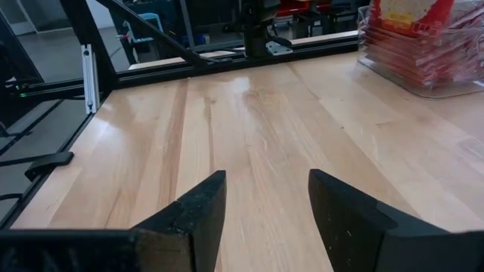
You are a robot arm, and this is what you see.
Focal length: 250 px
**Question:** How far forward must the end effector still travel before its fingertips draw level with the popcorn bag located at <422, 34>, in cm? Round it.
**Answer:** around 30 cm

**Question:** In image terms, is the popcorn bag located at <422, 34> left of the end effector? Return a boolean.
**Answer:** false

**Question:** How far up or down in the gripper frame must the TCP shift to be aligned with the popcorn bag located at <422, 34>, in cm? Round it.
**Answer:** up by 7 cm

